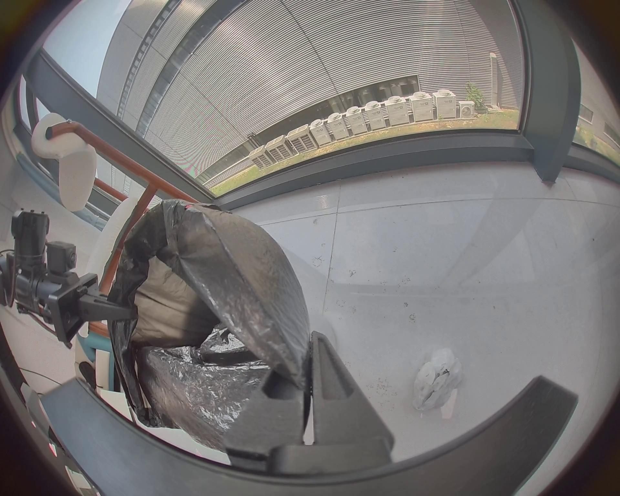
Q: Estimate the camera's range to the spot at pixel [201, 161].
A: 64.3 centimeters.
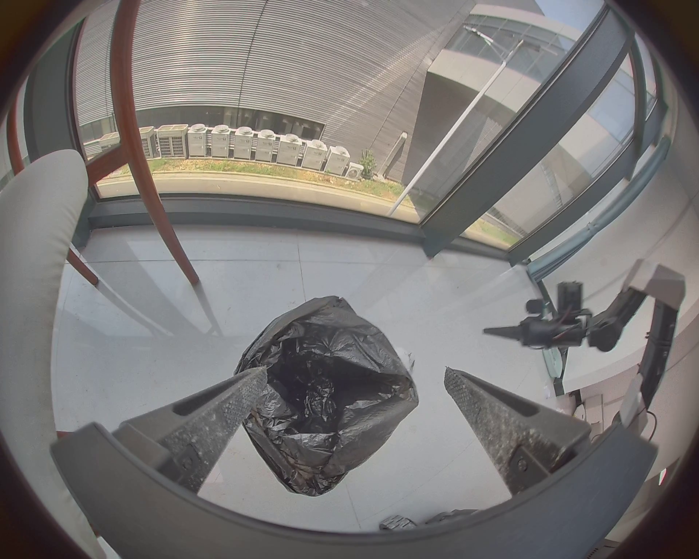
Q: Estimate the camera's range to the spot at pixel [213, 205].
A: 49.3 centimeters.
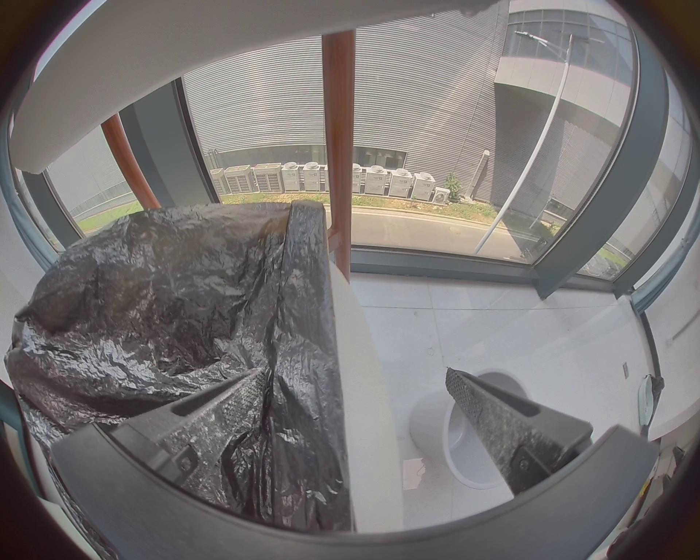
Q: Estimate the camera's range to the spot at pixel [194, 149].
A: 36.9 centimeters.
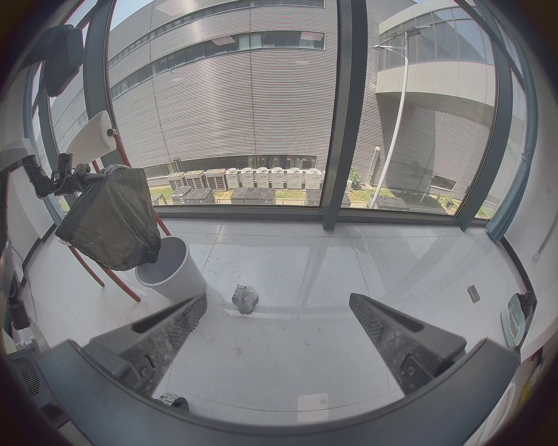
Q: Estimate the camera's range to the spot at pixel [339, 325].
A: 49.5 centimeters.
